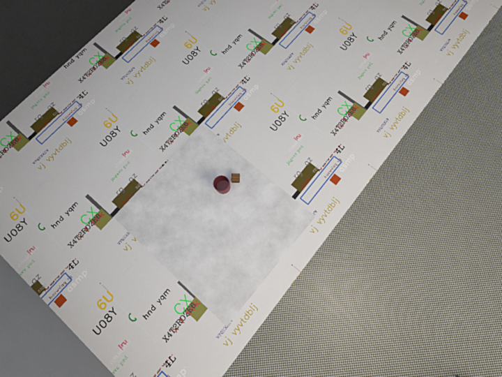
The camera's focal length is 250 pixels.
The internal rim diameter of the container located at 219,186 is 1.7 inches.
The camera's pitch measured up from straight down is 12 degrees.
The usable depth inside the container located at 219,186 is 1.7 inches.
